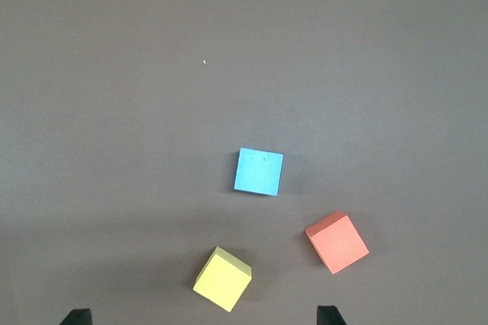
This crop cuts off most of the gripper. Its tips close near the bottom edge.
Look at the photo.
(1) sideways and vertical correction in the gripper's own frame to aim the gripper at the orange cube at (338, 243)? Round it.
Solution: 17 cm to the right and 8 cm down.
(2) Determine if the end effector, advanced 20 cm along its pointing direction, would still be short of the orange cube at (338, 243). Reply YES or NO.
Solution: YES
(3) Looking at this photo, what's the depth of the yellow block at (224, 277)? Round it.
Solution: Around 53 cm.
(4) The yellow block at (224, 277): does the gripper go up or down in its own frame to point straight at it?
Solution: Down.
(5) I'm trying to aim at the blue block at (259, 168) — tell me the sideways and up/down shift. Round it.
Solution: 6 cm to the right and 3 cm up.
